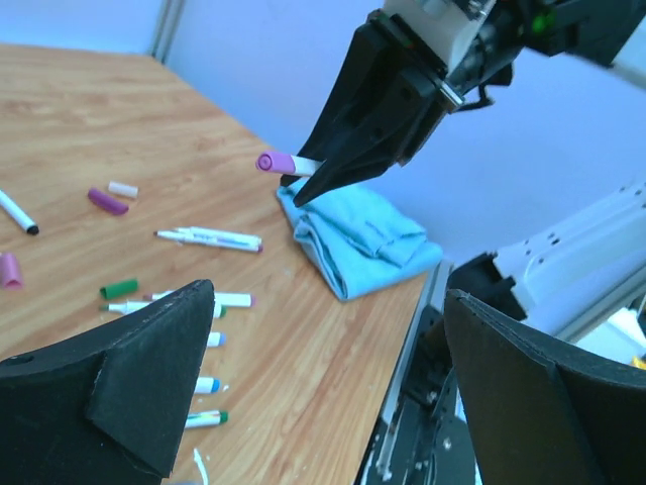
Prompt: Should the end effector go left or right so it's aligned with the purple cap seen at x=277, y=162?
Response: left

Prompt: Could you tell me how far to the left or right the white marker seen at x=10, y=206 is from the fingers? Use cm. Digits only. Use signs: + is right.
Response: -29.3

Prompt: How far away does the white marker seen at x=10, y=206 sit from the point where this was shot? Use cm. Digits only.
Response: 35.4

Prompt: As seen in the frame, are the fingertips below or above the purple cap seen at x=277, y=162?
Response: below

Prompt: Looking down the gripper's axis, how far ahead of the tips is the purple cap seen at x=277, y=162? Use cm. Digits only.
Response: 10.4

